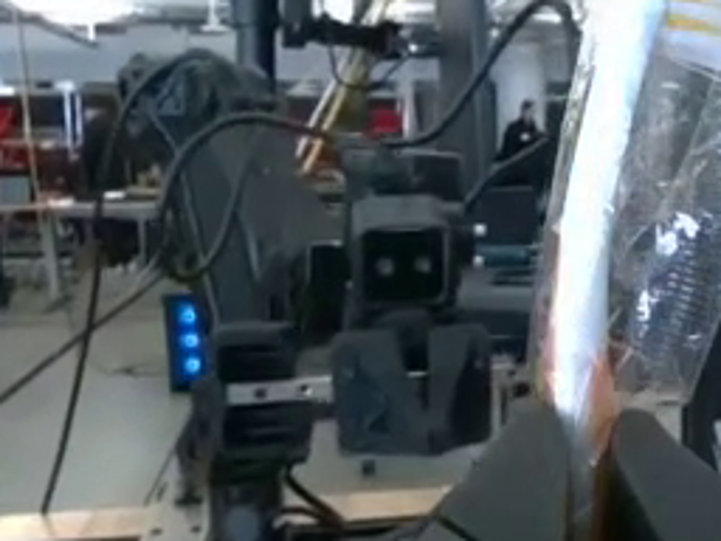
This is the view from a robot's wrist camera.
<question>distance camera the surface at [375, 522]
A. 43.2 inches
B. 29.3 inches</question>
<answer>B.</answer>
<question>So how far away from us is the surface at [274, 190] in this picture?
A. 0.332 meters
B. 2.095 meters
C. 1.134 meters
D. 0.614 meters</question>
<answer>D.</answer>
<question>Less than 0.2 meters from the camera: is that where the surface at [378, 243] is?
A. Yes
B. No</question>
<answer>B.</answer>
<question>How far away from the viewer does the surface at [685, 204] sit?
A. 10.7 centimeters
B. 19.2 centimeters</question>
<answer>A.</answer>
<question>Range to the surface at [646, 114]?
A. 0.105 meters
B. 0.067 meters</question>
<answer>A.</answer>
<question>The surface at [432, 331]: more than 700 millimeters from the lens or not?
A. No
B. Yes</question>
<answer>A.</answer>
